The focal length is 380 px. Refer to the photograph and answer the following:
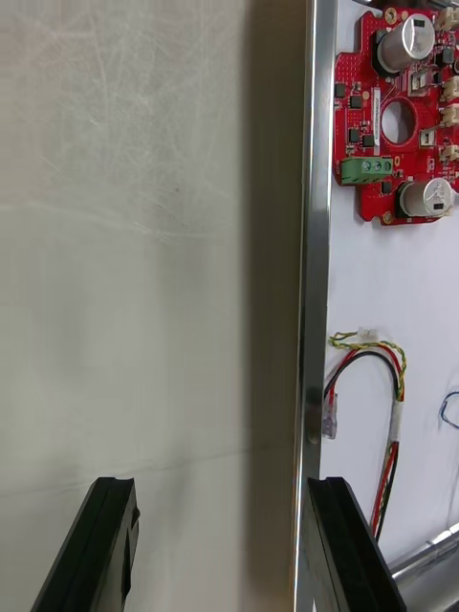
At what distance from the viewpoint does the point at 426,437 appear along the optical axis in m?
0.244

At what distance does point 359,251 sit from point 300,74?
8.5 cm

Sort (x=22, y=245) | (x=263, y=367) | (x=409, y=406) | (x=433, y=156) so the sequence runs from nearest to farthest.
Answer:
(x=22, y=245) < (x=263, y=367) < (x=433, y=156) < (x=409, y=406)

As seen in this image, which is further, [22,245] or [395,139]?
[395,139]

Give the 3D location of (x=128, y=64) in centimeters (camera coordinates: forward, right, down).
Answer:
(12.7, -3.2, -8.2)

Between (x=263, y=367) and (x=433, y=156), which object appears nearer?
(x=263, y=367)

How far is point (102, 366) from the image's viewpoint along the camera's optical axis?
0.140 m

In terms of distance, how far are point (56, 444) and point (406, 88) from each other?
22.3 centimetres

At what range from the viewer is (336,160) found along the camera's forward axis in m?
0.173

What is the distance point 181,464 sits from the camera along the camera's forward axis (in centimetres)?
16.3

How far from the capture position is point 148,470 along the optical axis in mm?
156

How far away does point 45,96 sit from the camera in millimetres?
117

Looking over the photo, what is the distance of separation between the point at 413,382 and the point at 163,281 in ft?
0.558

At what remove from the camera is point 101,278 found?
0.135m

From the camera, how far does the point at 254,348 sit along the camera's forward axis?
6.70 inches

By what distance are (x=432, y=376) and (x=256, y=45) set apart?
0.209m

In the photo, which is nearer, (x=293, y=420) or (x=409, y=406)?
(x=293, y=420)

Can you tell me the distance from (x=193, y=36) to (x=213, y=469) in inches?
6.94

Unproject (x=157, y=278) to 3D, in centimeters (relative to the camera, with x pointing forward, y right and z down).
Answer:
(14.5, -2.5, -1.0)

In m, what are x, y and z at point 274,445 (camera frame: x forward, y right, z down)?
(0.184, 0.026, 0.068)

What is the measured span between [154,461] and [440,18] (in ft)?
0.814

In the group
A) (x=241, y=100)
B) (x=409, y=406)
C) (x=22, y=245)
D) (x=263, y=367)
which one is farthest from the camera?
(x=409, y=406)

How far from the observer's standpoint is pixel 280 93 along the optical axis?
0.155m
